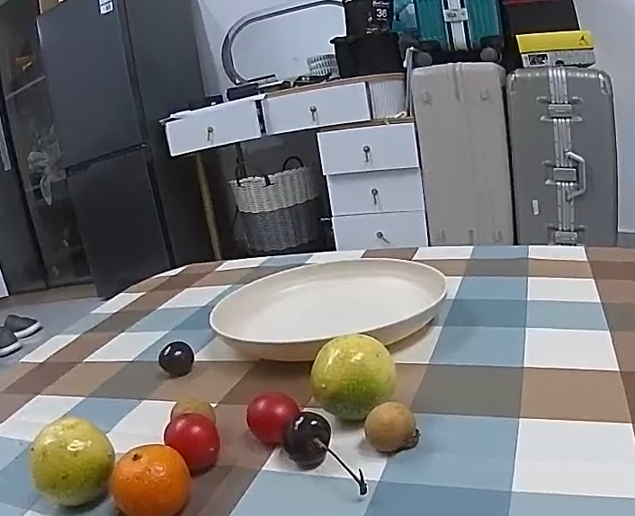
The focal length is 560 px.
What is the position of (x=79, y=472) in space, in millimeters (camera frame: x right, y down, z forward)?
(-139, 114, 277)

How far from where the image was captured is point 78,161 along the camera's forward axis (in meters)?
2.725

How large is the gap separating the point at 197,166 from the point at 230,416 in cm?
250.8

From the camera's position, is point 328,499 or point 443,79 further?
point 443,79

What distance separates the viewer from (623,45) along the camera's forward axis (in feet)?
7.575

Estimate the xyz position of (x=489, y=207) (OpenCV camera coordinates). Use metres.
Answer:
(0.697, -0.233, 2.206)

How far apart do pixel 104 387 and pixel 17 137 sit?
10.696 ft

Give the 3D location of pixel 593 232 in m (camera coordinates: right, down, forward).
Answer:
(1.115, -0.161, 2.082)

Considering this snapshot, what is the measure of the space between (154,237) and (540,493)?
2.589 meters

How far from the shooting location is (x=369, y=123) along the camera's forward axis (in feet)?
7.305

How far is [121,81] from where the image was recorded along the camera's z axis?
2431mm

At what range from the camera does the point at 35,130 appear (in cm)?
301.7

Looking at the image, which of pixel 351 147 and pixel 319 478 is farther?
pixel 351 147

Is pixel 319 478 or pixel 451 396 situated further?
pixel 451 396

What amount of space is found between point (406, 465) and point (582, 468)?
9.8 cm

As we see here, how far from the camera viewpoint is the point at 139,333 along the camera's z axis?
1.934 feet

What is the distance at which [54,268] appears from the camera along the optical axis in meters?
3.287

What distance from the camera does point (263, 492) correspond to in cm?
28.1

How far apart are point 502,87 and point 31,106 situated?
2585 millimetres

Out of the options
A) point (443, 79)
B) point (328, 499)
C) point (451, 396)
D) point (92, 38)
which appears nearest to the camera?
point (328, 499)

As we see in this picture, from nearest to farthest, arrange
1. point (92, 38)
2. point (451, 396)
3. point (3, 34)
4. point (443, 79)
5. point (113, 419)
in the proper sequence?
point (451, 396)
point (113, 419)
point (443, 79)
point (92, 38)
point (3, 34)

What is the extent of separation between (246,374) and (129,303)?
0.348m

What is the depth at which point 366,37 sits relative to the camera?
215.8 cm
